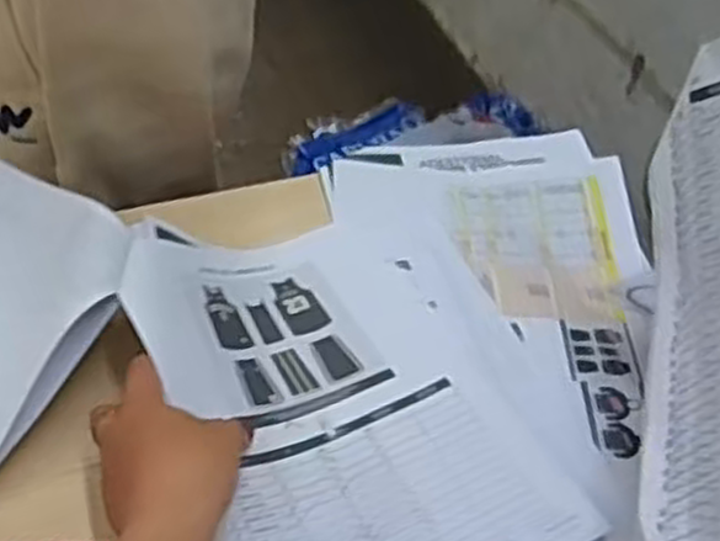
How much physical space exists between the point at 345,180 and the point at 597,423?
254 millimetres

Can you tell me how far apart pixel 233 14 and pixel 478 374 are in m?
0.359

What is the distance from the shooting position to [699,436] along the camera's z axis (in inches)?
19.44

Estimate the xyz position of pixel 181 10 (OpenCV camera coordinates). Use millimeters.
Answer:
(-133, -192, 705)

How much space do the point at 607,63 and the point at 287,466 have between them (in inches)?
53.20

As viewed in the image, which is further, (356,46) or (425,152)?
(356,46)

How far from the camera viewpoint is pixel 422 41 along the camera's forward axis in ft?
7.671

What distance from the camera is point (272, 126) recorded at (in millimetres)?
1912

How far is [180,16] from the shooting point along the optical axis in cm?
70.7

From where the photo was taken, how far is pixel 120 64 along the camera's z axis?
0.720 m

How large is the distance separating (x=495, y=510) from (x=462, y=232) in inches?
8.95

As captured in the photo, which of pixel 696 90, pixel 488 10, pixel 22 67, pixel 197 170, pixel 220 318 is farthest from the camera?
pixel 488 10

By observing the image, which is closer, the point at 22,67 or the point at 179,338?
the point at 179,338

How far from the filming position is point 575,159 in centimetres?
76.4

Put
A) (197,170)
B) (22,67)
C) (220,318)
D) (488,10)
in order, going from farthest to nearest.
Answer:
(488,10), (197,170), (22,67), (220,318)

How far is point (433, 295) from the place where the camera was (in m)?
0.649

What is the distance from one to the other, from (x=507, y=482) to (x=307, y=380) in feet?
0.440

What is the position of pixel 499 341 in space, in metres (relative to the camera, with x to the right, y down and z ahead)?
(0.089, 0.047, 0.631)

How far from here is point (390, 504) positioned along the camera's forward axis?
0.547m

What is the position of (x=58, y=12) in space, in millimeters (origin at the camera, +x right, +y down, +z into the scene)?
(-223, -190, 695)

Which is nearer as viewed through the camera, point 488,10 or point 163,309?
point 163,309

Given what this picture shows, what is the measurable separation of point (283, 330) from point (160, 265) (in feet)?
0.301

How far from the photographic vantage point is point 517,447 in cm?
57.7
